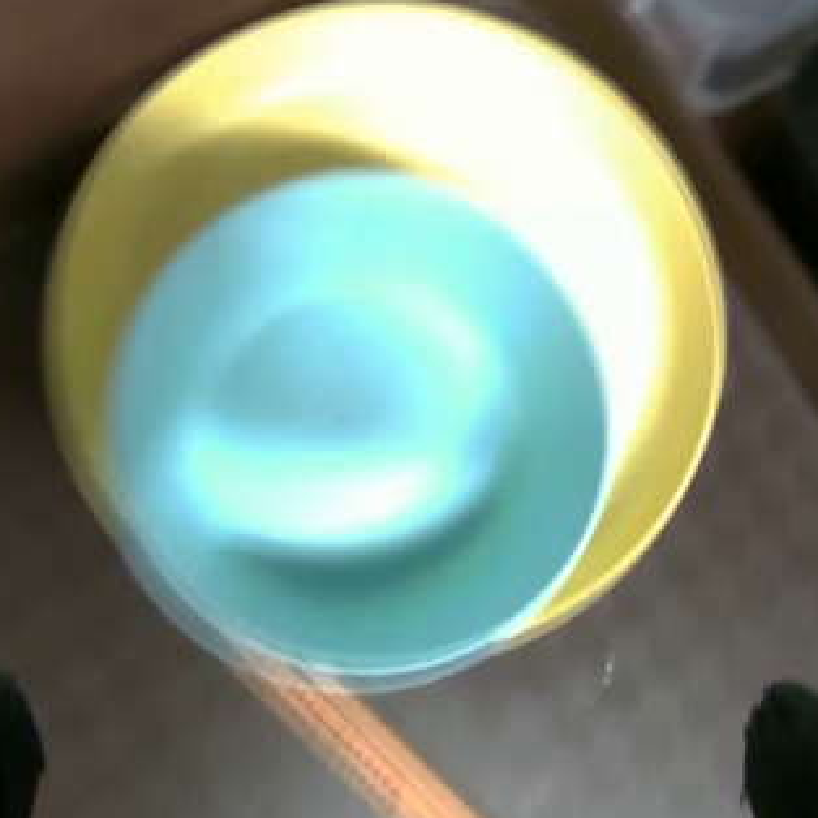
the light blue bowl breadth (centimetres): 12
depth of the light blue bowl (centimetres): 24
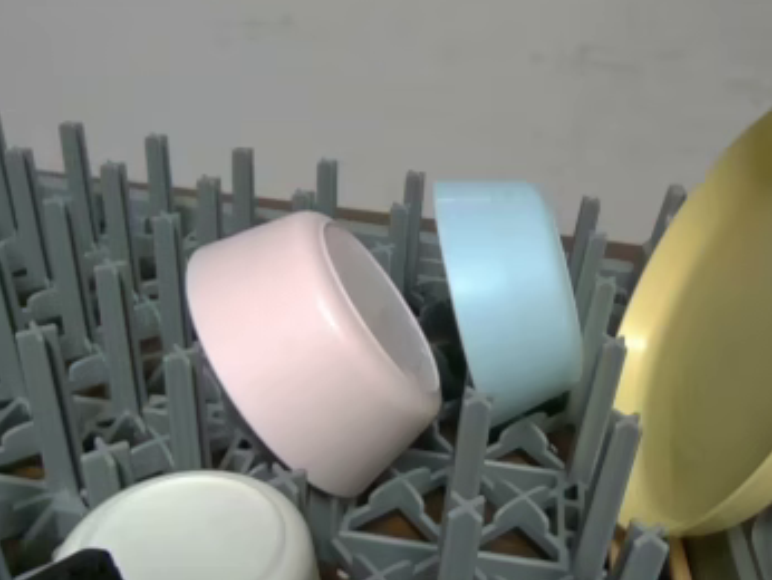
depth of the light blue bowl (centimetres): 29
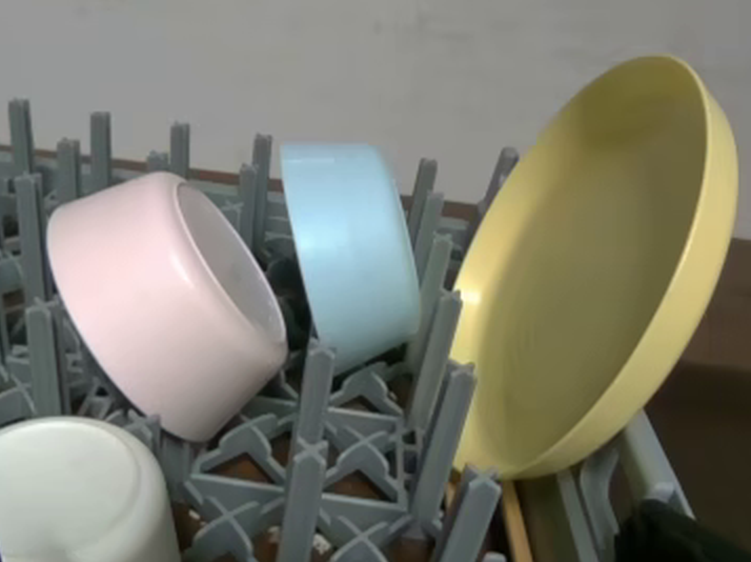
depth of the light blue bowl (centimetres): 29
